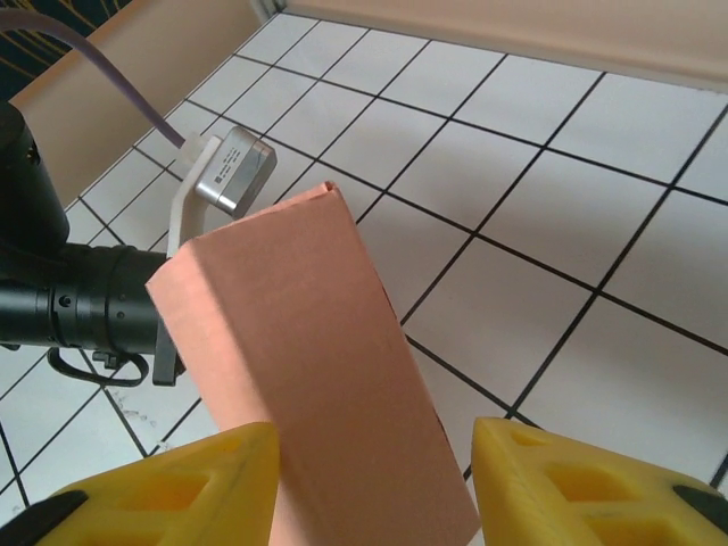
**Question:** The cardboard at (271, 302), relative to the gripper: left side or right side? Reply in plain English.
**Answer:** Should be left.

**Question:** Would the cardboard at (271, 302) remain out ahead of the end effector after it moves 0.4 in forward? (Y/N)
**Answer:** Y

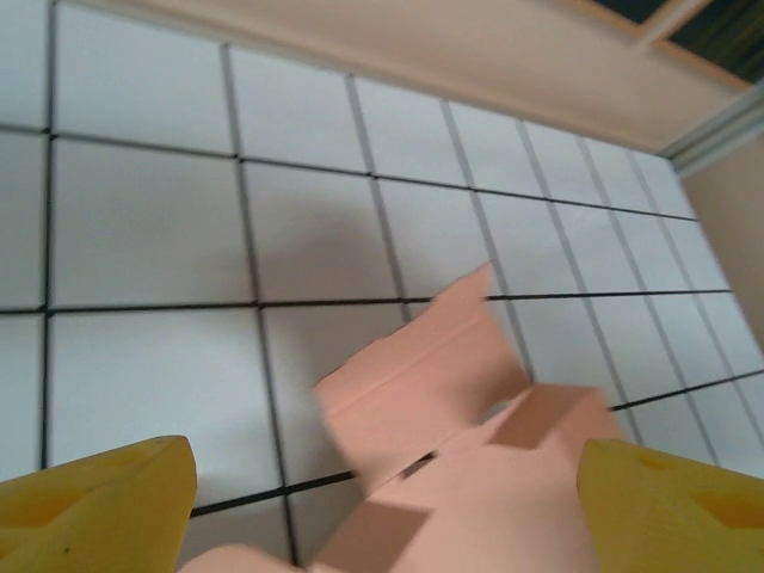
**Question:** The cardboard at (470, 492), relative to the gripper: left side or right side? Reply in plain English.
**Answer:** Should be right.

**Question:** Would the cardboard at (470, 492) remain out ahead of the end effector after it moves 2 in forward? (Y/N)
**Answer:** Y

